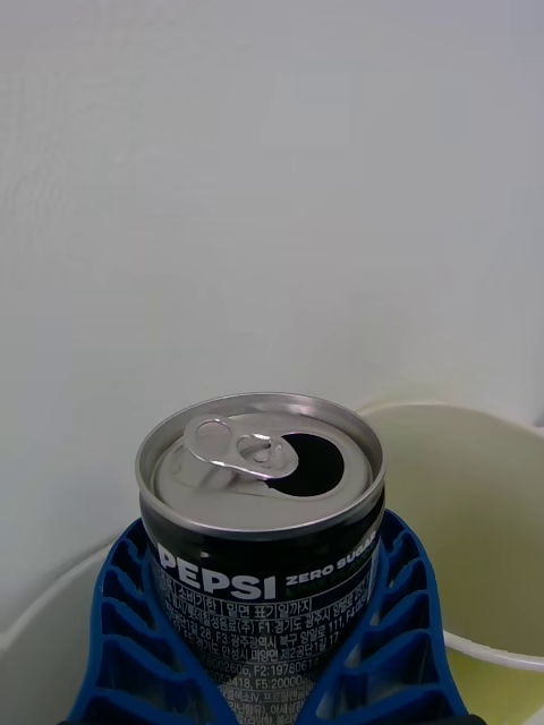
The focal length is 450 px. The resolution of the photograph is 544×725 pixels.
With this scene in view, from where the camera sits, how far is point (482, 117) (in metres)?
0.314

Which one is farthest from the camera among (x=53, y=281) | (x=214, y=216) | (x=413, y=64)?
(x=413, y=64)

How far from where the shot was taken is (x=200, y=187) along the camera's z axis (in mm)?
209

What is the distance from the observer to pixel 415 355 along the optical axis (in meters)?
0.377

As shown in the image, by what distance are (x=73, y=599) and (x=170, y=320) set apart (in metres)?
0.160

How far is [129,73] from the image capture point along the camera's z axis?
0.571 ft

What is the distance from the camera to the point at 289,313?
27.2 cm

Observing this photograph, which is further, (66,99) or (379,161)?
(379,161)

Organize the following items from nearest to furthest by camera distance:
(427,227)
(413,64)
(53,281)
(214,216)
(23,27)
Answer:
(23,27) → (53,281) → (214,216) → (413,64) → (427,227)

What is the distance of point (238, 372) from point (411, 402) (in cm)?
17.9

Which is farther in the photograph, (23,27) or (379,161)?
(379,161)

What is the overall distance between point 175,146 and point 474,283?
29.3cm

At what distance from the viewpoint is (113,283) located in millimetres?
199

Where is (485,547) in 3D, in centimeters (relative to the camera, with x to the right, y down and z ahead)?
(18.6, 15.8, 38.1)

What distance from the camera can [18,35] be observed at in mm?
149

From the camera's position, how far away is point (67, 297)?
0.189m

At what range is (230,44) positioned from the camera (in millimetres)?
194

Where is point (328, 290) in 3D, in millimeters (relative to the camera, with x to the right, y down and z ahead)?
(37, -48, 285)

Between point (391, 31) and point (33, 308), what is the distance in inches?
9.40

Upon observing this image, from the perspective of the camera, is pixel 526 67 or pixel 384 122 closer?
pixel 384 122

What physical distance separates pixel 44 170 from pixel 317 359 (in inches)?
7.63

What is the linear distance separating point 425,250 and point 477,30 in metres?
0.139

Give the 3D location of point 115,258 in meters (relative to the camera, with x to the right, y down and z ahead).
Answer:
(-0.069, -0.047, 0.196)
